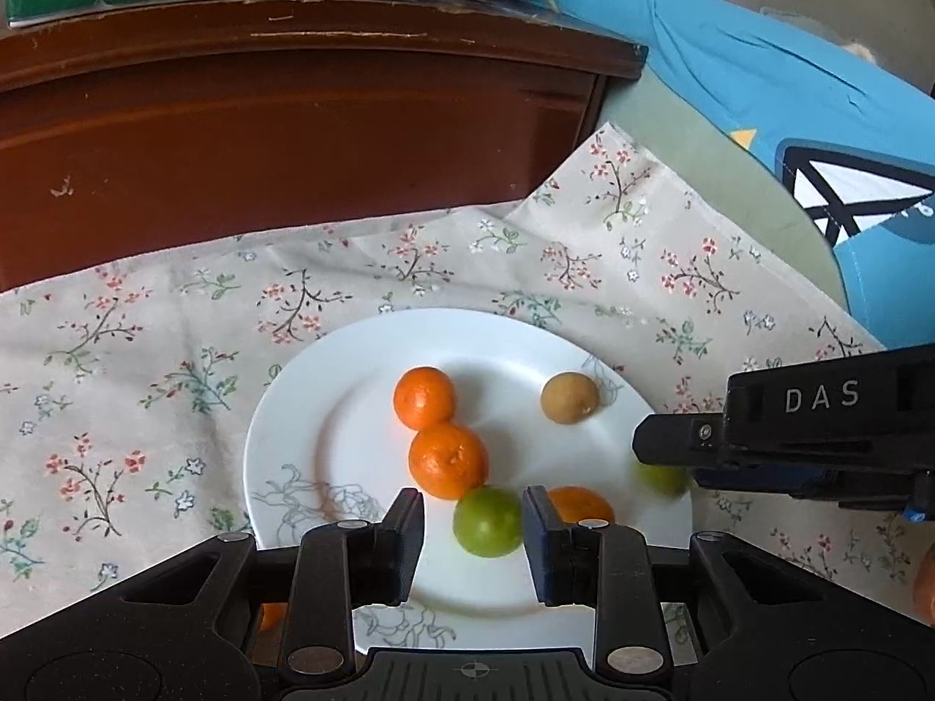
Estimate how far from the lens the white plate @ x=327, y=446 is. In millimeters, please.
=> ~240 mm
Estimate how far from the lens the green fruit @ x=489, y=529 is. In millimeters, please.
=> ~206 mm
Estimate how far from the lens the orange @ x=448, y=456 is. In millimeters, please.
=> ~222 mm
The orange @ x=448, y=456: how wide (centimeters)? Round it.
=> ~3 cm
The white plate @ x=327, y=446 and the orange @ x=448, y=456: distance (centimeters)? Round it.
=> ~6 cm
